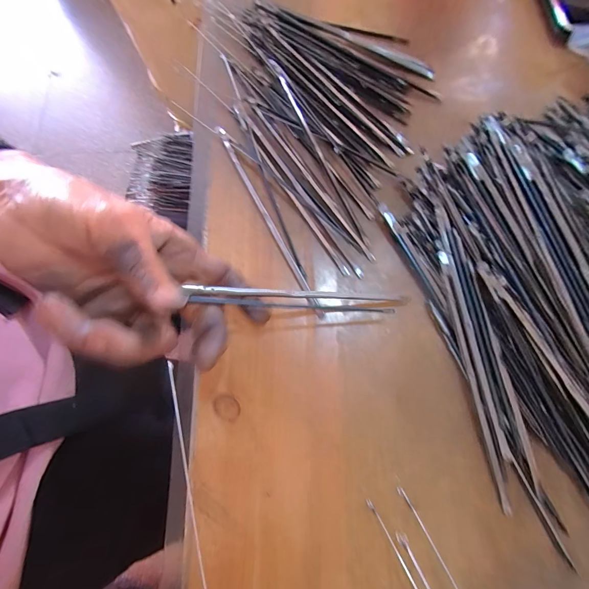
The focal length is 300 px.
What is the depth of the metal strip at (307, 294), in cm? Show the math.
Edge pixels: (184, 294), (403, 297)
Real size ≈ 15.2 cm
Apparent size = sqrt((403 - 184)^2 + (297 - 294)^2) = 219 px
Distance from the camera = focal length * real size / apparent size = 300 * 15.2 / 219 = 20.8 cm
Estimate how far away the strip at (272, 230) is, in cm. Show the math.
Edge pixels: (218, 126), (321, 318)
Real size ≈ 18.2 cm
Apparent size = sqrt((321 - 218)^2 + (318 - 126)^2) = 218 px
Distance from the camera = focal length * real size / apparent size = 300 * 18.2 / 218 = 25.0 cm
